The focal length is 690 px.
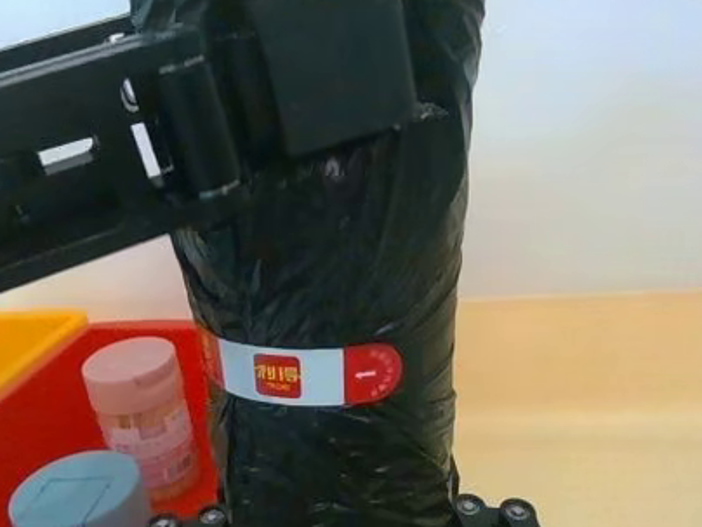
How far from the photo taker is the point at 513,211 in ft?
1.390

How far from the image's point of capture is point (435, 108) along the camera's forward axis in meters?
0.100

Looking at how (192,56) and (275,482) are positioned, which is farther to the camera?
(275,482)

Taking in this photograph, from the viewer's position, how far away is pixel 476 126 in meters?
0.409

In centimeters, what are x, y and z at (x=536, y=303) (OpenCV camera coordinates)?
(10.4, 2.3, 39.2)

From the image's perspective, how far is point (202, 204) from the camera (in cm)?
8.6

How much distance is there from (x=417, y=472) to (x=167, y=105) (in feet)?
0.256

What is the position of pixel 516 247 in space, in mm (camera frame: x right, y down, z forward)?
(102, -9, 431)

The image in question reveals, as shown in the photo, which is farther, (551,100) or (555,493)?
(551,100)

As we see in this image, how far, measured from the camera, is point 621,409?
401mm

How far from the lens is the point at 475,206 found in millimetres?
427

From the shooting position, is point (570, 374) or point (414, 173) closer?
point (414, 173)

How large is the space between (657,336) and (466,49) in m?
0.331

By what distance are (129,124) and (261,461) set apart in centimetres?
6.6

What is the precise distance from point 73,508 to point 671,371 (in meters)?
0.322

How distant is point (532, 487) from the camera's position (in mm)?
355

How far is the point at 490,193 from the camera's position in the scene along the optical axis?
16.61 inches

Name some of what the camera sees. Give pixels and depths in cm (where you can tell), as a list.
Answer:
- white-and-red label band [310,373]
- grey-blue-lidded jar [79,515]: 23.3 cm
- pink-lidded jar [138,402]: 33.4 cm
